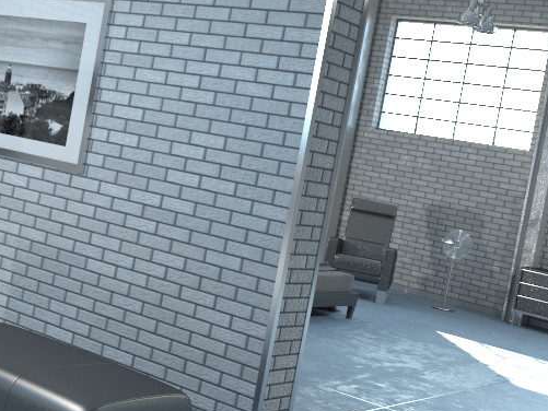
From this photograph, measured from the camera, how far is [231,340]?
15.7 ft

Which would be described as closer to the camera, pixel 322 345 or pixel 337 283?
pixel 322 345

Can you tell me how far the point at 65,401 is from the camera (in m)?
3.75

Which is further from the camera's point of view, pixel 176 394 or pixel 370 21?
pixel 370 21

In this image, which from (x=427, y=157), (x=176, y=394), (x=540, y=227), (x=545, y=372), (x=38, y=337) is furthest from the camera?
(x=427, y=157)

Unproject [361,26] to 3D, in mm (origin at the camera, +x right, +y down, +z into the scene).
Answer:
(432, -883, 4791)

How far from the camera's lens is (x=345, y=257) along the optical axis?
10.8 metres

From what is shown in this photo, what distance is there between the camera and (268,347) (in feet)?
15.2

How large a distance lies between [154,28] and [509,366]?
4625mm

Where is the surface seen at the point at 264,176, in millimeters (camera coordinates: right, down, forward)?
(-48, -141, 4725)

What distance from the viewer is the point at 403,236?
40.8 ft

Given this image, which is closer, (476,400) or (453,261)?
(476,400)

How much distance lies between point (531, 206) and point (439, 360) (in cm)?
393

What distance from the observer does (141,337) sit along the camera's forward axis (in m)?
5.12

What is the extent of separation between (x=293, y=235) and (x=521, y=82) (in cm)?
798

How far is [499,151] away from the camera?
38.6 ft

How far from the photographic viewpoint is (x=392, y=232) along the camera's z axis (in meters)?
11.4

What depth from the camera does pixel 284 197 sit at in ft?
15.2

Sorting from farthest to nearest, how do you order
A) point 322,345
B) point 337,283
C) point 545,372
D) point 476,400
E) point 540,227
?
point 540,227 → point 337,283 → point 545,372 → point 322,345 → point 476,400

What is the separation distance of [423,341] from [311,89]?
466 cm

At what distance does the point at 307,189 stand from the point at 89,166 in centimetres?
142

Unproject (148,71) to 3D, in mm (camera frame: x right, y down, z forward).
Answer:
(-676, -720, 5216)

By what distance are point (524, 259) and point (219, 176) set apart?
23.5ft
